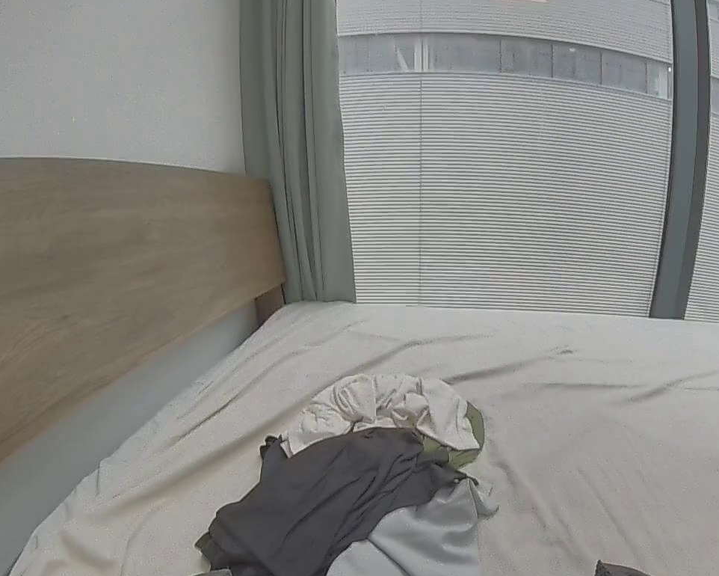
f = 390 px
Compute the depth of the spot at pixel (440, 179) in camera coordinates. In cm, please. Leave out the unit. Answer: 147
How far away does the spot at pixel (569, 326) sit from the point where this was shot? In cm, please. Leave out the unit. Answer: 117
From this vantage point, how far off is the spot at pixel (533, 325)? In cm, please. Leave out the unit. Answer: 118
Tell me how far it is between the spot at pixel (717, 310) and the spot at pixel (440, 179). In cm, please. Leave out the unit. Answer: 131
